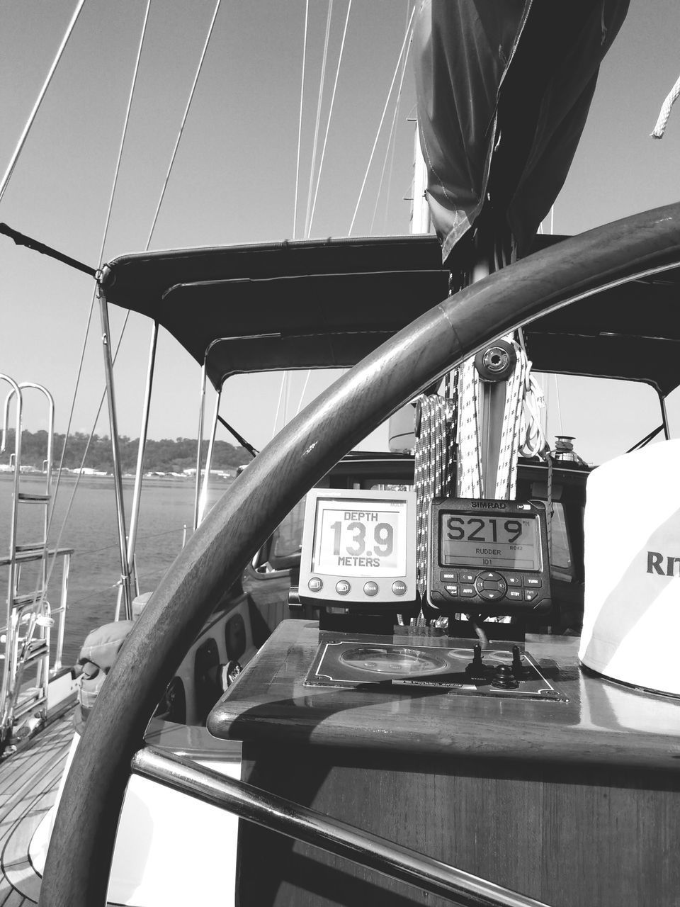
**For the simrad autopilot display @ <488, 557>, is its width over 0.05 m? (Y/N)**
Y

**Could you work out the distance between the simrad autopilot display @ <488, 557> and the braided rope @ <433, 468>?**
17.7 in

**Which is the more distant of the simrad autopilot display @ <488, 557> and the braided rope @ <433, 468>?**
the braided rope

